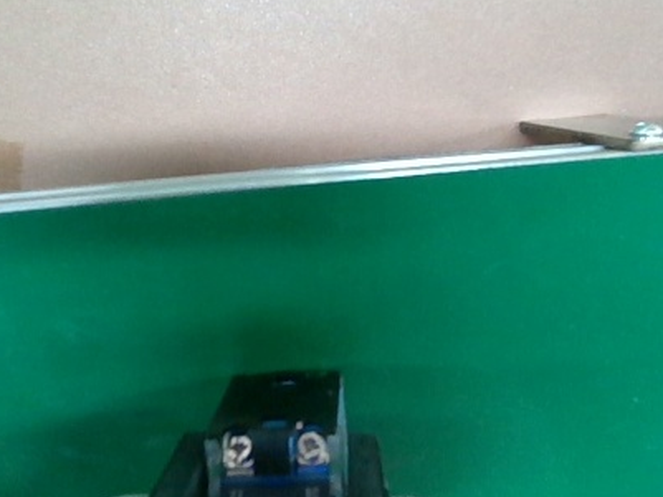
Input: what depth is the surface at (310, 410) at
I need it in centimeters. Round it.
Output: Its depth is about 14 centimeters.
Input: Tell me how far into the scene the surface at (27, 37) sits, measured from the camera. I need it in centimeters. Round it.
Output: Looks like 20 centimeters.
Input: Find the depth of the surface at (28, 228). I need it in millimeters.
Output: It's 148 millimeters away.
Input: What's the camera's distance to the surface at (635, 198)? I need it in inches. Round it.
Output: The surface at (635, 198) sits about 6 inches away.
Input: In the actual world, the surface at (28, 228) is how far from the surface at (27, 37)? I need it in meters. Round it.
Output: That's roughly 0.09 meters.
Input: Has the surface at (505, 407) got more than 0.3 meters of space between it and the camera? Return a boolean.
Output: false
